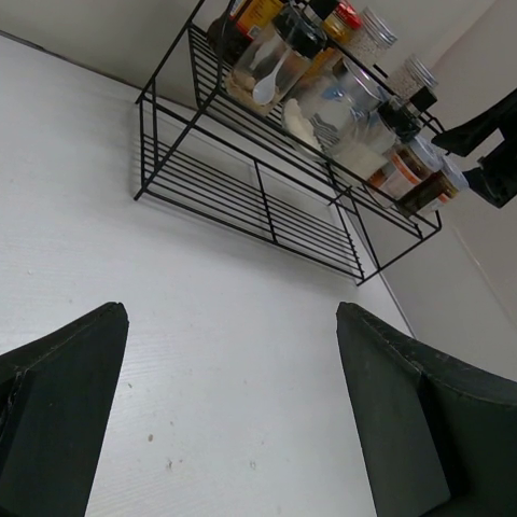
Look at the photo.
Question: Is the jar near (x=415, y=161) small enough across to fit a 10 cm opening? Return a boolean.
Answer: True

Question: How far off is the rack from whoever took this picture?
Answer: Roughly 65.4 cm.

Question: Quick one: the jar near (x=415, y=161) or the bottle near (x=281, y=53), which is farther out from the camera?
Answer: The jar is more distant.

